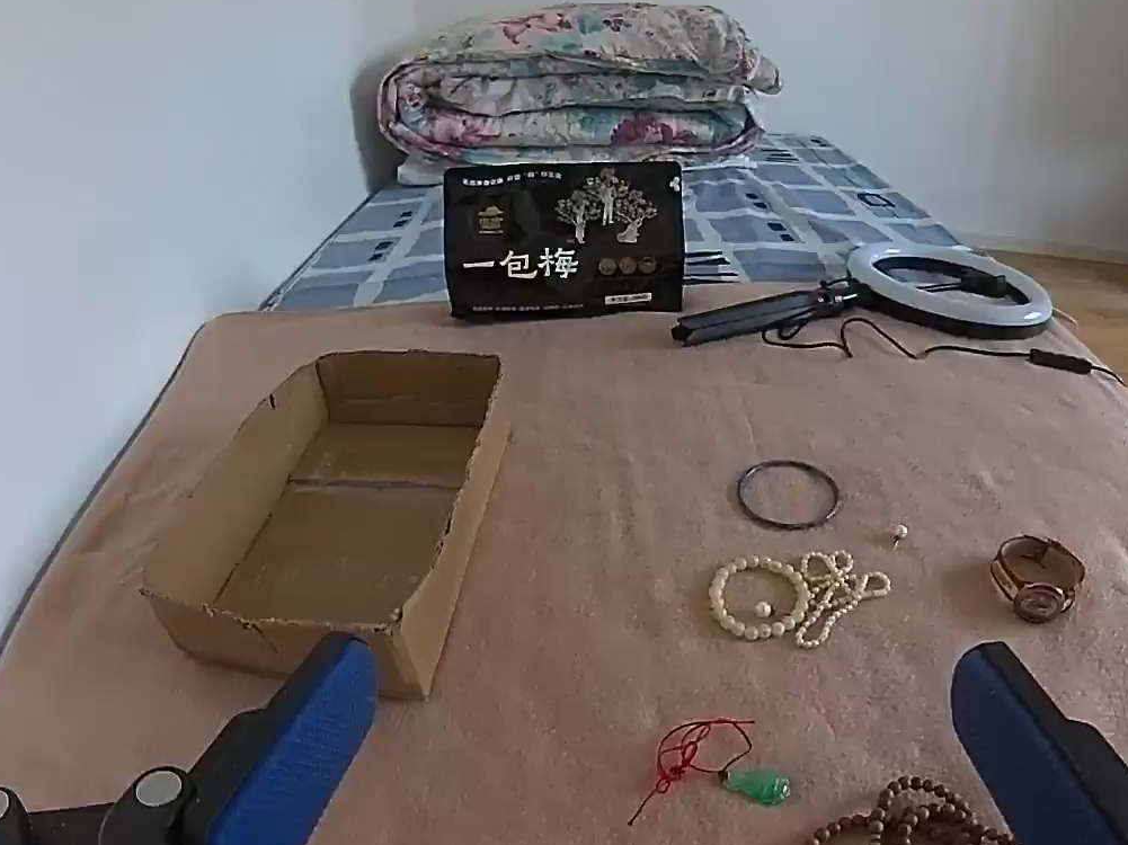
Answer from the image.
If the robot turns its camera a little to the left, does the green pendant move toward the middle of the view?
No
Sliding the cardboard box located at (345, 504) straight sideways out of the frame, which way is the longer trip, right or left?
Right
When adding a border on one side to centre the brown watch, which side gets the border, right or left?
Right
Suppose the left side of the image were blacked out. Would the cardboard box located at (345, 504) be hidden?
Yes
A point one quarter of the way from the brown watch toward the green pendant lies on which side of the brown watch, left or right?
Left
If claim one is that the black snack bag located at (539, 240) is narrower than the brown watch and claim two is that the black snack bag located at (539, 240) is wider than the brown watch, which is accurate, claim two or claim one?
Claim two
